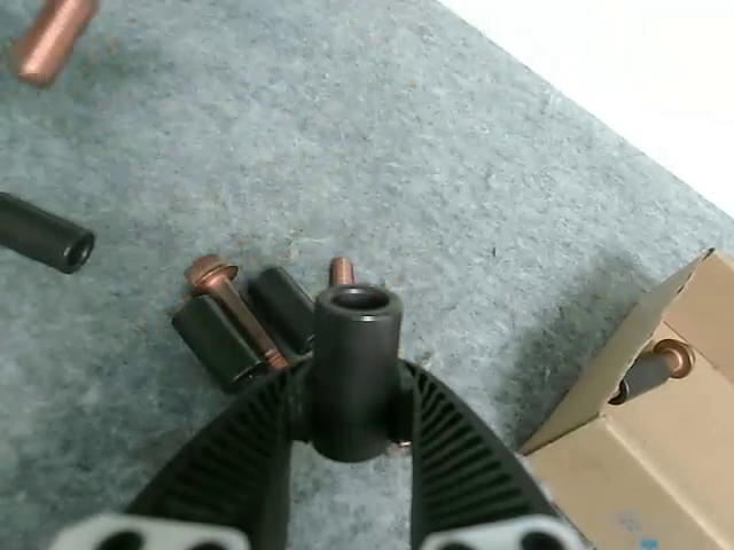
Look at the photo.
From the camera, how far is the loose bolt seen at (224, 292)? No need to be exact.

19 cm

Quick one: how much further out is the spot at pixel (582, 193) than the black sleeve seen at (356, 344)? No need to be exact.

23 cm

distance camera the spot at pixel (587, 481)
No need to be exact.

18 cm

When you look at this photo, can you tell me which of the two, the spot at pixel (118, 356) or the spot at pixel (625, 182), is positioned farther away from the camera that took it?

The spot at pixel (625, 182)

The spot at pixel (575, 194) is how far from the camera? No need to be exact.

34 cm

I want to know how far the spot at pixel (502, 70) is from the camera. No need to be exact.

40 cm

